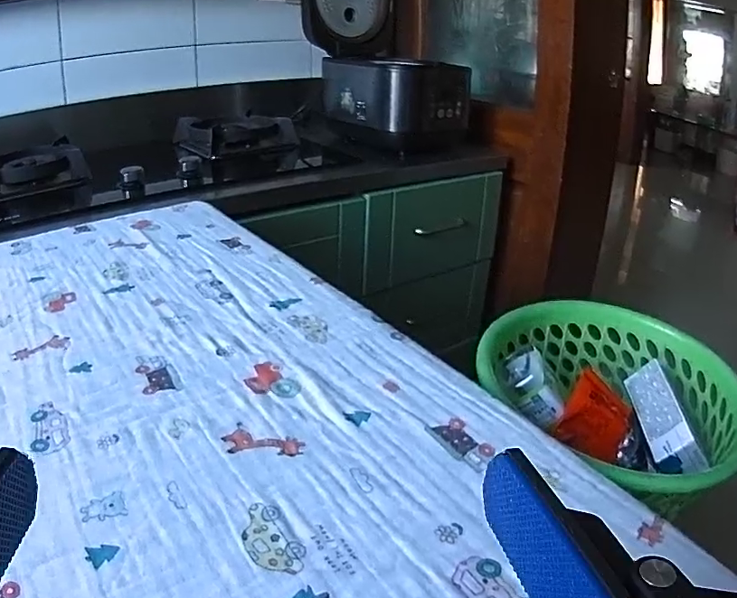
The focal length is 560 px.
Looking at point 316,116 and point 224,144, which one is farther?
point 316,116

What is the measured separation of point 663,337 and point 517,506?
1.681 ft

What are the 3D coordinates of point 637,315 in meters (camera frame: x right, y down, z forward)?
(0.289, 0.017, 0.547)

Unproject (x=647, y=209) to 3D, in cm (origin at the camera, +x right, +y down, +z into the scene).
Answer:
(205.7, -63.0, 366.4)

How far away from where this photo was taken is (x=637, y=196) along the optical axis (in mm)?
3932

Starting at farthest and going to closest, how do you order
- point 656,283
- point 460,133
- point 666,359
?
point 656,283, point 460,133, point 666,359

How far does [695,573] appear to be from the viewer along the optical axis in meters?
0.246

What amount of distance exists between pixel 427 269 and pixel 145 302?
77.9 cm

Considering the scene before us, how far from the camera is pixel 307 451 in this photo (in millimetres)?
330

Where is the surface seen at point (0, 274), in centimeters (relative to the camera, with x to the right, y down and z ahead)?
(-40.2, -2.8, 51.8)

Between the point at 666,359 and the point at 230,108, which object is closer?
the point at 666,359

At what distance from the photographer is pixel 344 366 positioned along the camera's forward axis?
1.359 feet

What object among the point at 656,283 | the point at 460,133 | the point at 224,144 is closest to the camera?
the point at 224,144

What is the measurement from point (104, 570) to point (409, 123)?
0.999 m

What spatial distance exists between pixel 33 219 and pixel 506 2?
1113 millimetres

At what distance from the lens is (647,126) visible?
206.05 inches

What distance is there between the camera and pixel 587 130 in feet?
3.814

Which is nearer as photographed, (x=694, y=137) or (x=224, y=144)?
(x=224, y=144)

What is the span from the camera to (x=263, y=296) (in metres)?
0.508

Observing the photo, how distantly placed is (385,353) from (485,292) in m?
1.012

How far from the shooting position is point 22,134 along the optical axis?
1.011m

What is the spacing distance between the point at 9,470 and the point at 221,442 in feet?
0.823

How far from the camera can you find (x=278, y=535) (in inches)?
10.57
